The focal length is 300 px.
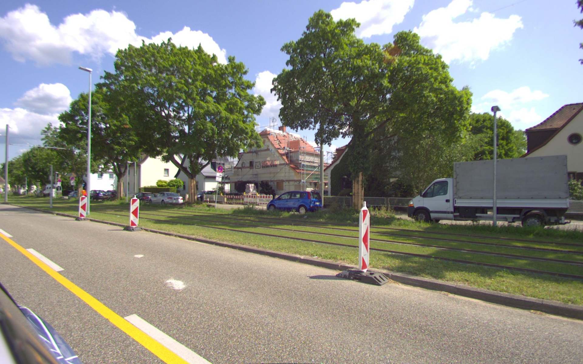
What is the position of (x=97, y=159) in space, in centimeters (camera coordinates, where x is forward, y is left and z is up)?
(4214, 2641, 296)

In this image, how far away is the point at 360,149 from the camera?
1615 centimetres

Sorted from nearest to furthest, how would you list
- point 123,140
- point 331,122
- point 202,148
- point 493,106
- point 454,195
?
point 493,106, point 454,195, point 331,122, point 202,148, point 123,140

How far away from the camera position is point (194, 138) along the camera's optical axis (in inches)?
961

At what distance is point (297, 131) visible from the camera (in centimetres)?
1959

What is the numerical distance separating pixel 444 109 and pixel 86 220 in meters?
18.0

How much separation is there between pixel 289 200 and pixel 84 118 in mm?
31009

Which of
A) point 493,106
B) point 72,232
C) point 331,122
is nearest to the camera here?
point 72,232

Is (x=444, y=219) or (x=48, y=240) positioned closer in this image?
(x=48, y=240)

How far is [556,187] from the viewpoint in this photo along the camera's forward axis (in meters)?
11.0

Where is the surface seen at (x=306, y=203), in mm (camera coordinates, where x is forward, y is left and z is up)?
(18673, -1185, -1327)

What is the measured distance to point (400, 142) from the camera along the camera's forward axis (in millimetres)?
24719

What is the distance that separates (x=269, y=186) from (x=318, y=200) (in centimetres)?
2002

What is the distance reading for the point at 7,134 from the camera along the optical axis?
132 ft

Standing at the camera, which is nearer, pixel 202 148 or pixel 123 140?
pixel 202 148

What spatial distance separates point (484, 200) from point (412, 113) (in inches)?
233

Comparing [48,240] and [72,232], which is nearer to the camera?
[48,240]

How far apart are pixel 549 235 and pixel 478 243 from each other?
3.17m

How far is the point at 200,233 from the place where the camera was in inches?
403

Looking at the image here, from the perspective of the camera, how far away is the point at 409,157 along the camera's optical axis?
69.1 ft

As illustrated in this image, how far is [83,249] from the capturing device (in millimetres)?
7473

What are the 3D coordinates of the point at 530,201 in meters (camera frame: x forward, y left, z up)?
(11.50, -9.26, -0.77)

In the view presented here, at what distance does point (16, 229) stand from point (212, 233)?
302 inches
